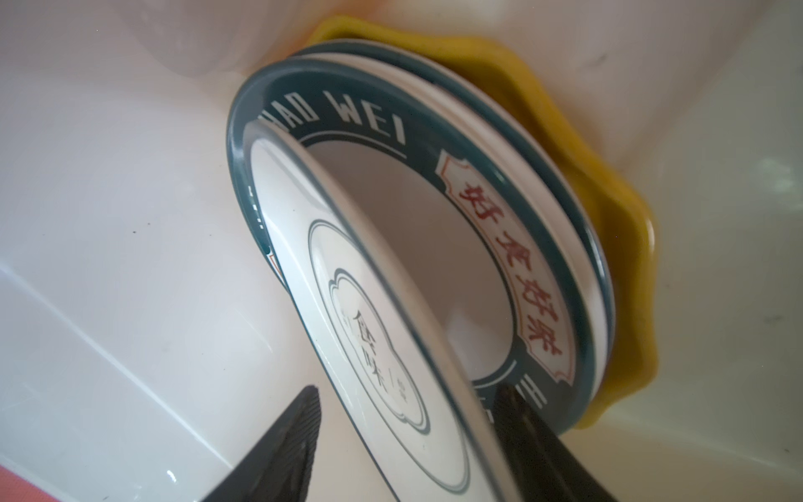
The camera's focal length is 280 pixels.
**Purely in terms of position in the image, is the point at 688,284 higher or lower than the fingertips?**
higher

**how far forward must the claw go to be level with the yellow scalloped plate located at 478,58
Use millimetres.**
24 millimetres

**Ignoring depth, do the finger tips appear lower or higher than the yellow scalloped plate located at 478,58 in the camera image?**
lower

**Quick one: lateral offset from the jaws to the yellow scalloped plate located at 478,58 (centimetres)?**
2.0 centimetres right

